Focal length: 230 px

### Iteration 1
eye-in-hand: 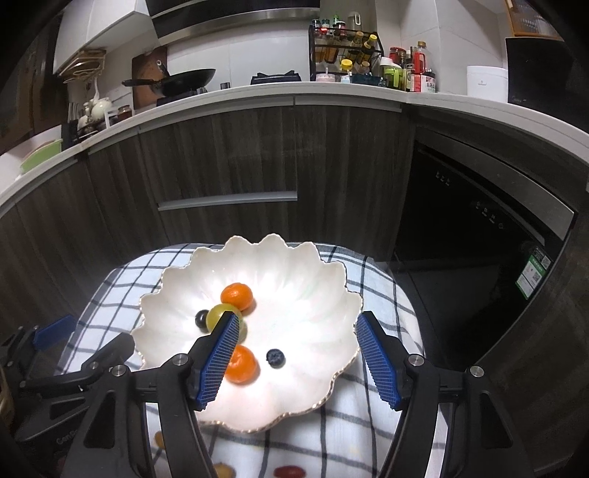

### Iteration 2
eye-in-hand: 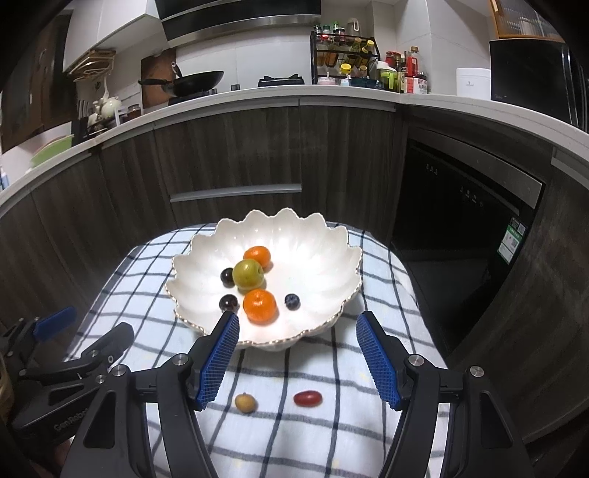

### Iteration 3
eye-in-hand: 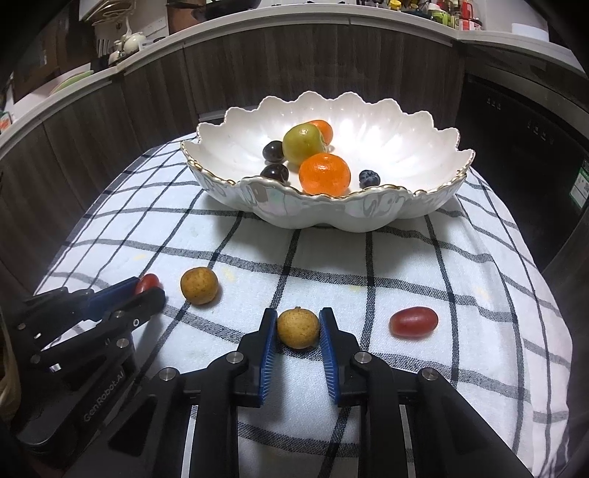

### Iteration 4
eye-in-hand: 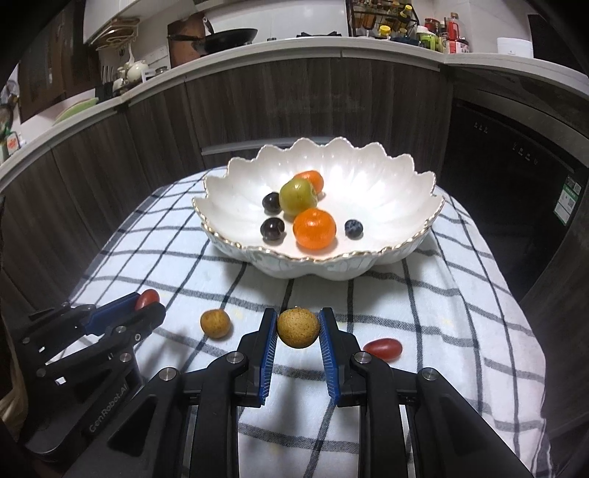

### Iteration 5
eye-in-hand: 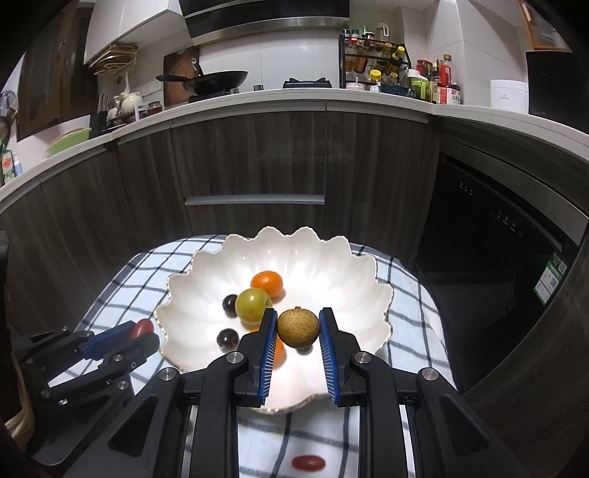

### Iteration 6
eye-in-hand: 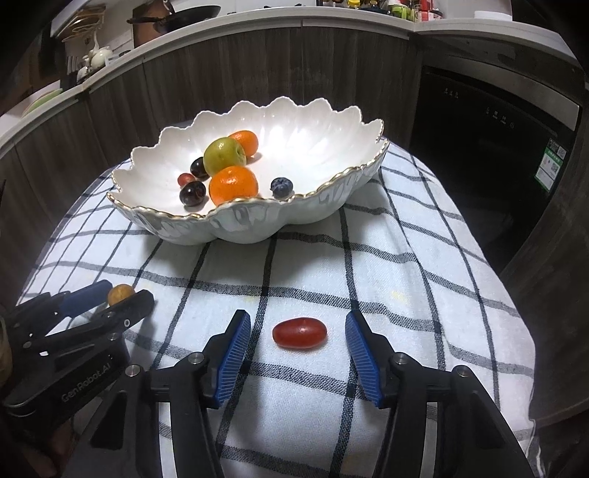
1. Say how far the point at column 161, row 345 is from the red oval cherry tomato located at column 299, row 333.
about 0.096 m
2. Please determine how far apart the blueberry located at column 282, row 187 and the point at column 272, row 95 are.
about 0.658 m
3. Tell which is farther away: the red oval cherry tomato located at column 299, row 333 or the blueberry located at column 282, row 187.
the blueberry
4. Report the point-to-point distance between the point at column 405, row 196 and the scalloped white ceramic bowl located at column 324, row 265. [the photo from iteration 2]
about 0.614 m
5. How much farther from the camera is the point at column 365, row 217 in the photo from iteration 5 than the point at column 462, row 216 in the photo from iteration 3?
0.666 m
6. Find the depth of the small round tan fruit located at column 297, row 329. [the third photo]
about 0.108 m
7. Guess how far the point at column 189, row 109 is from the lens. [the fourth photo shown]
about 0.700 m
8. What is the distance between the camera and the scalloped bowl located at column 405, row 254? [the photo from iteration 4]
about 0.178 m
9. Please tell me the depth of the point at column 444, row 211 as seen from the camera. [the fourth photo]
about 0.280 m
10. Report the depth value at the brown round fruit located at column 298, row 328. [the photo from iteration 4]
about 0.107 m
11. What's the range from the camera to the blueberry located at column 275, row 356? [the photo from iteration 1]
about 0.242 m
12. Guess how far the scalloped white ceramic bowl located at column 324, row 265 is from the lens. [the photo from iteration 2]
about 0.366 m
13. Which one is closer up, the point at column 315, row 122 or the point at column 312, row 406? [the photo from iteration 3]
the point at column 312, row 406
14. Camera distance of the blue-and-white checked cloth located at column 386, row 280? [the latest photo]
about 0.148 m
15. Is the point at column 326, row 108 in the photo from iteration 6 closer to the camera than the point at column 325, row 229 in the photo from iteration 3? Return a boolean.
false
